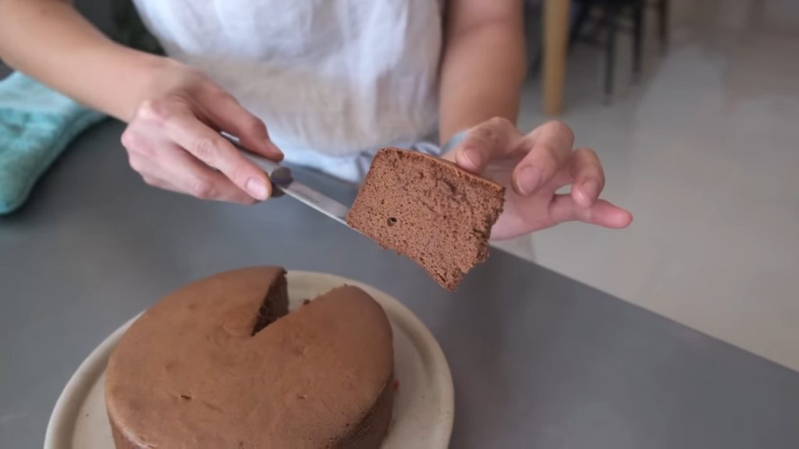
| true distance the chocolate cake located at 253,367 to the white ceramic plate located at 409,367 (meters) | 0.11 |
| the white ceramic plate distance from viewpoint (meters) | 0.67 |
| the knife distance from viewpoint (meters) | 0.68 |
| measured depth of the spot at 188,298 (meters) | 0.67 |
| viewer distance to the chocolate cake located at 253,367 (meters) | 0.62 |
